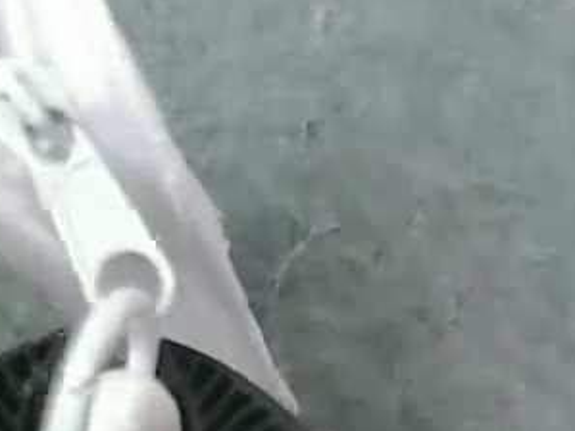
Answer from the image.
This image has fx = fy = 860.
- which farther the spot at pixel (531, 122) vs the spot at pixel (254, 245): spot at pixel (531, 122)
- nearer item, the spot at pixel (524, 306) vs the spot at pixel (506, 102): spot at pixel (524, 306)
- measured depth of the spot at pixel (495, 37) (metres): 0.382
- the spot at pixel (272, 79) z distance from camera (metres): 0.349
- the spot at pixel (329, 181) distance from the spot at pixel (272, 79) (metres): 0.054
- depth of the spot at pixel (329, 181) (metres): 0.323
